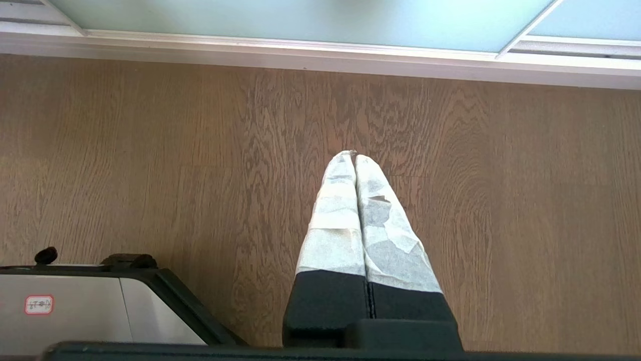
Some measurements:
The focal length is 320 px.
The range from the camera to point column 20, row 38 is 64.5 cm.
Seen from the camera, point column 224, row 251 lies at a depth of 65.5 cm.
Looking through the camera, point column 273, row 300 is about 64.8 cm away.
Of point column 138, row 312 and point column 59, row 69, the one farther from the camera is point column 59, row 69.
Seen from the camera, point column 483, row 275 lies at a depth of 66.5 cm.
